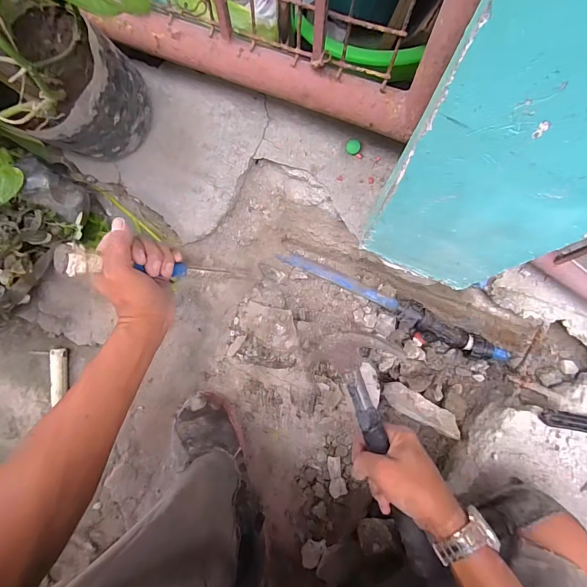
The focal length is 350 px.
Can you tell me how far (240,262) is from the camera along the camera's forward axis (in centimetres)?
58.7

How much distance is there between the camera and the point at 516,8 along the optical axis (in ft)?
0.573

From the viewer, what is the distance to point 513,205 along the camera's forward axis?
1.001 ft

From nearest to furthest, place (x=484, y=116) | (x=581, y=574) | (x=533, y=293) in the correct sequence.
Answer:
(x=484, y=116), (x=581, y=574), (x=533, y=293)

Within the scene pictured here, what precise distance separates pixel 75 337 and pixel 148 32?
428mm

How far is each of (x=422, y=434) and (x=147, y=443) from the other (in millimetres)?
460

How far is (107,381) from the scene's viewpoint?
13.64 inches

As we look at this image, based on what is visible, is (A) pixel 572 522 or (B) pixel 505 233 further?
(A) pixel 572 522

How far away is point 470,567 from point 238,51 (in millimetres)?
596

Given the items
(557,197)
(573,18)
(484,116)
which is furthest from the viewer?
(557,197)

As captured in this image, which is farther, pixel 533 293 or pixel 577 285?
pixel 533 293

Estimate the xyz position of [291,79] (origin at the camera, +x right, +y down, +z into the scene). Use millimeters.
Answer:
(-3, -254, 417)

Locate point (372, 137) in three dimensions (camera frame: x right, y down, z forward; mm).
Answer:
(110, -216, 487)

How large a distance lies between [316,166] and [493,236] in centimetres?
25.3

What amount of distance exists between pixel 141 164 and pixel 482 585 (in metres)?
0.638

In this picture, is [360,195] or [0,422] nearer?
[360,195]

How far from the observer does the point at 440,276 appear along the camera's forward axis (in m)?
0.510

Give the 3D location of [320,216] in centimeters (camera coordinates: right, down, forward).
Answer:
(4.3, -12.3, 55.8)

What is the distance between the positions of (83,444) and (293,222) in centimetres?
41.3

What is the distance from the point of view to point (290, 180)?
538 millimetres

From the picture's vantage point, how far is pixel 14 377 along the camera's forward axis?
1.799ft

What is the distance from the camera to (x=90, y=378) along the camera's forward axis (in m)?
0.340

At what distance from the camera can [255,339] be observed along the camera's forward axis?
0.582 metres
